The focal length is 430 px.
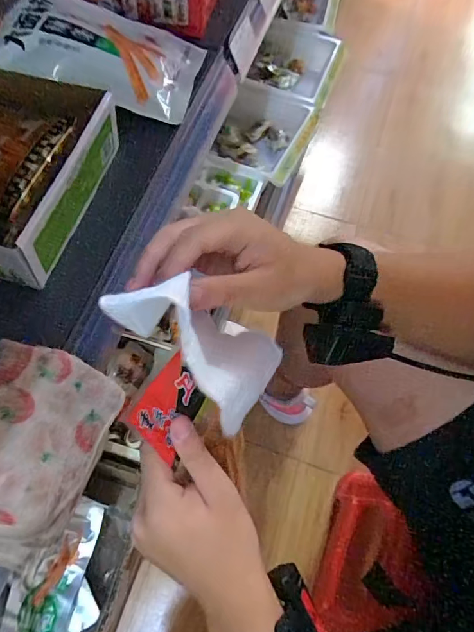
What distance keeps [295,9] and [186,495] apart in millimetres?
1430

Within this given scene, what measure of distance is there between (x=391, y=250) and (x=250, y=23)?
2.638ft

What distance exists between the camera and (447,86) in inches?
59.76

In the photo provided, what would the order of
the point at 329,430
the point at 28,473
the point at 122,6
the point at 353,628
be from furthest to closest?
the point at 329,430, the point at 353,628, the point at 122,6, the point at 28,473

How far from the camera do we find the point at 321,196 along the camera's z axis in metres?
1.23

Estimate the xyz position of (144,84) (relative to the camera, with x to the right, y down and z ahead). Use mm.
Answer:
(-101, -246, 473)

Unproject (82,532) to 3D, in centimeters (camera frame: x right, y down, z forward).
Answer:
(-19.8, 27.8, 51.8)

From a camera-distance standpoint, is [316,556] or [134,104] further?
[316,556]

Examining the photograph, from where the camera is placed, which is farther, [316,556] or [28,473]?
[316,556]

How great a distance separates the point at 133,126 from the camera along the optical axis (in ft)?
1.51

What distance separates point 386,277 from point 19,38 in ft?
3.47

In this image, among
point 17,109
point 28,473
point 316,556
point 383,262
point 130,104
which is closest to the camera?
point 28,473

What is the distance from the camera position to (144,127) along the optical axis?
1.515 ft

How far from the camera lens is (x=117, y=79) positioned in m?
0.47

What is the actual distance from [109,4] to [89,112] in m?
0.23

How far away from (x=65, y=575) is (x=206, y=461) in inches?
14.30

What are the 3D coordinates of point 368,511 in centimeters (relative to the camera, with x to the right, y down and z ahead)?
(20.6, 31.4, 69.4)

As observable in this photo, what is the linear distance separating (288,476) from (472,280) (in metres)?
0.82

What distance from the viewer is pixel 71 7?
50.0cm

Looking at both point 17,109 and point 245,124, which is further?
point 245,124

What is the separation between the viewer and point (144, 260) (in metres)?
0.27

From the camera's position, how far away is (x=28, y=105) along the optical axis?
38.5 cm

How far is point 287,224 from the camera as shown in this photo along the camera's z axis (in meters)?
1.17
